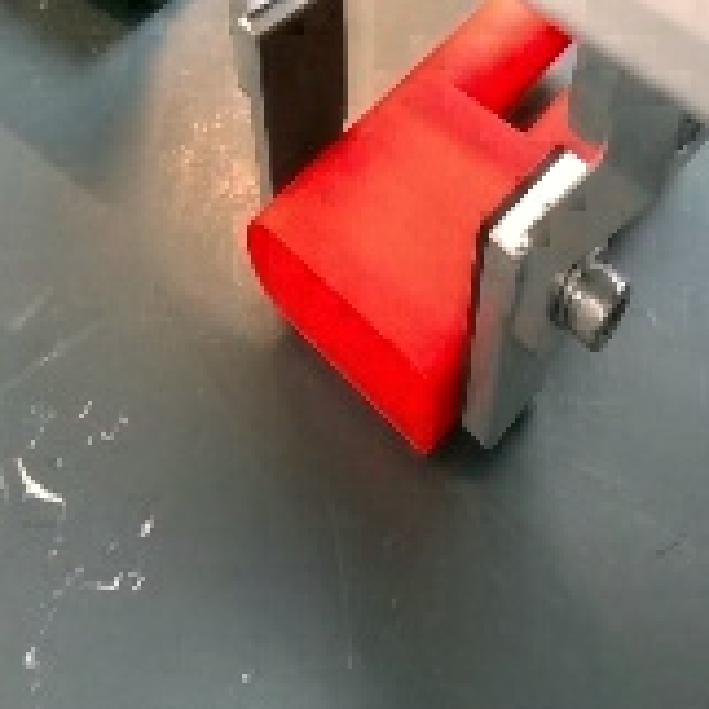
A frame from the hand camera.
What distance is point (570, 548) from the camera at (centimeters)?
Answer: 12.8 cm
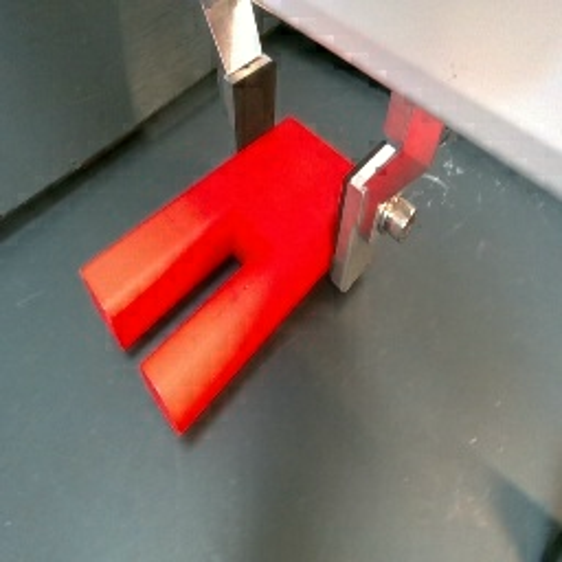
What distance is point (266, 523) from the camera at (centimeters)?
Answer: 10.0 cm
